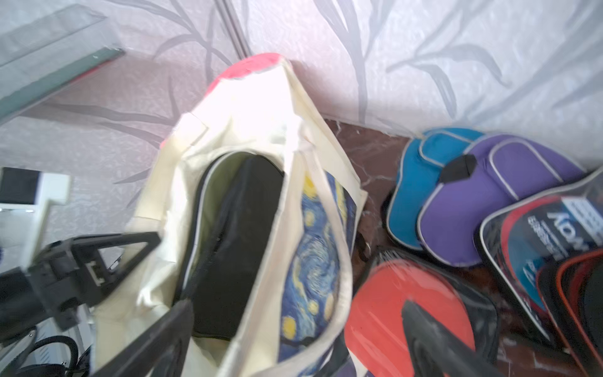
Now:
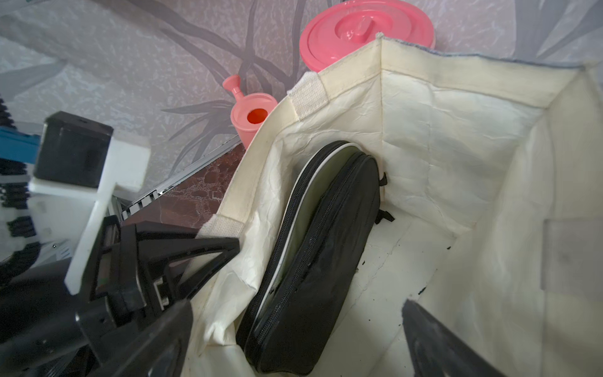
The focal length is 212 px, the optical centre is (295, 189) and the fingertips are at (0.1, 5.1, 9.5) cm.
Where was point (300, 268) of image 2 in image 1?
[211, 243]
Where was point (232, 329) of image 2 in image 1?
[159, 294]
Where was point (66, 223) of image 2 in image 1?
[17, 231]
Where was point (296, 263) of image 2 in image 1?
[208, 241]
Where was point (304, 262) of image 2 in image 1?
[214, 239]
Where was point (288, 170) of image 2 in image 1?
[194, 181]
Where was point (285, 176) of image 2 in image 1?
[193, 185]
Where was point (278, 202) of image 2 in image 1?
[186, 201]
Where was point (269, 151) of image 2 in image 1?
[173, 170]
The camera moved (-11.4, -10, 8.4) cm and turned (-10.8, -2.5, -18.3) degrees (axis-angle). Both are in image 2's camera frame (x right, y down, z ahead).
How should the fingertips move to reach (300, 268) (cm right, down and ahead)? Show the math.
Same point in image 1: (211, 243)
Lens distortion: small
Without the rotation = (211, 243) rotated by (10.8, 2.5, 18.3) degrees = (217, 176)
Disparity in y = 176 − 268 = -92 px
Pixels from centre = 176 − 189 = -13 px
Depth = (focal length × move down − pixels from centre × move ahead) ÷ disparity = (212 × (-10) − (-13) × 8.4) ÷ (-92) = (-2120 − (-109.2)) ÷ (-92) = -2010.8 ÷ (-92) = 21.9 cm
Right of the camera ≈ 0.6 cm
Down from the camera ≈ 7.6 cm
From the fingertips = (right, down, depth) − fingertips = (0.6, 7.6, 21.9) − (0.1, 5.1, 9.5) = (0.5, 2.5, 12.4) cm
Would closing now pinch that exact spot? no
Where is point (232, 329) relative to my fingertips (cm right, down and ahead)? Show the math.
Same point in image 1: (159, 294)
Lens distortion: small
Without the rotation = (159, 294) rotated by (10.8, 2.5, 18.3) degrees = (160, 205)
Disparity in y = 205 − 329 = -124 px
Pixels from centre = 205 − 189 = 16 px
Depth = (focal length × move down − pixels from centre × move ahead) ÷ disparity = (212 × (-10) − 16 × 8.4) ÷ (-124) = (-2120 − 134.4) ÷ (-124) = -2254.4 ÷ (-124) = 18.2 cm
Right of the camera ≈ -5.4 cm
Down from the camera ≈ 11.3 cm
From the fingertips = (right, down, depth) − fingertips = (-5.4, 11.3, 18.2) − (0.1, 5.1, 9.5) = (-5.5, 6.2, 8.7) cm
Would closing now pinch that exact spot? no
